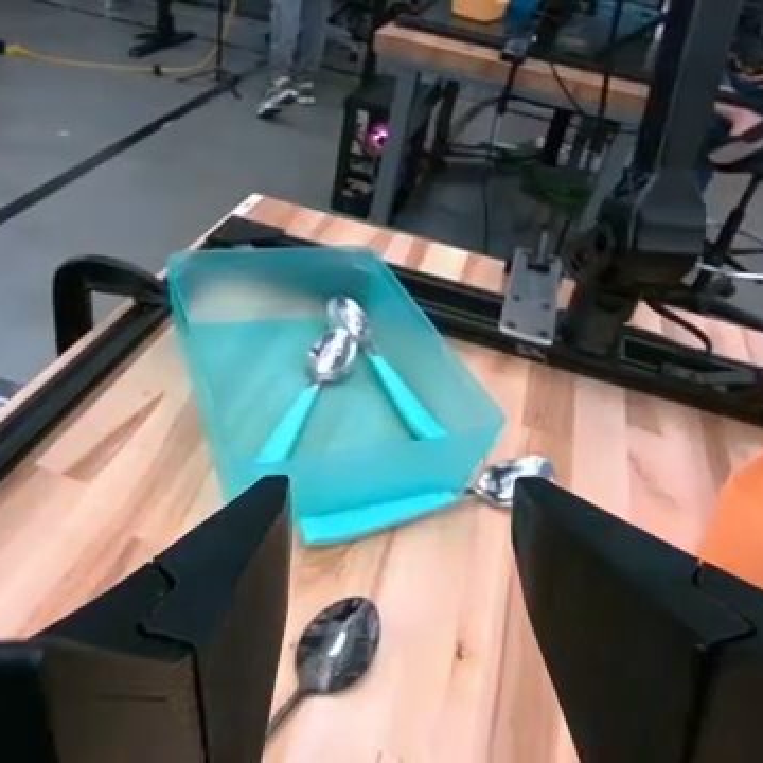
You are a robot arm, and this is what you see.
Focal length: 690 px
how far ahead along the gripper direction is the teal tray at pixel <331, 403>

40.4 centimetres from the fingertips.

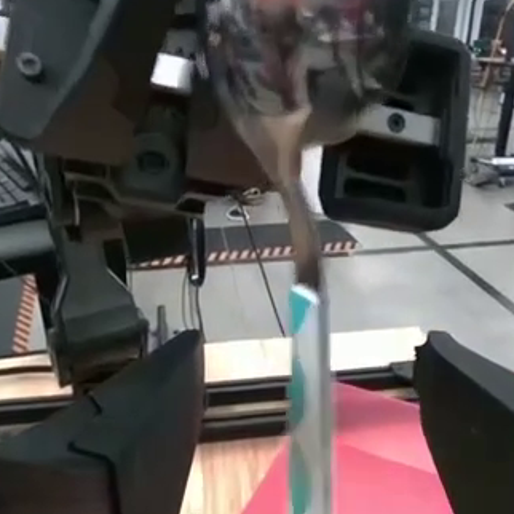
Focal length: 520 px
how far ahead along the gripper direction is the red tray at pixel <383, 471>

29.7 centimetres from the fingertips.

